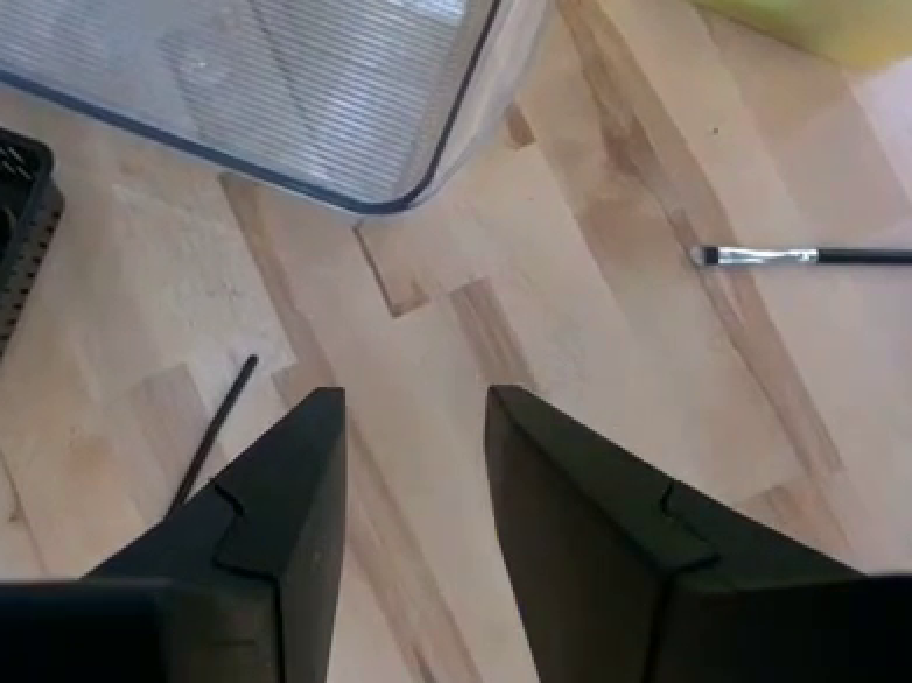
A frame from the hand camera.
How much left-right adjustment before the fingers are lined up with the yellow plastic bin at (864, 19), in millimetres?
About 180 mm to the right, I think.
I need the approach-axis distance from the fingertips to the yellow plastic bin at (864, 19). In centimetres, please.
21.0 cm along the approach axis.
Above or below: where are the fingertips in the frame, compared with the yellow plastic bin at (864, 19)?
In the frame, the fingertips are below the yellow plastic bin at (864, 19).
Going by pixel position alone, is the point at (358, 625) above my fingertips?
No.
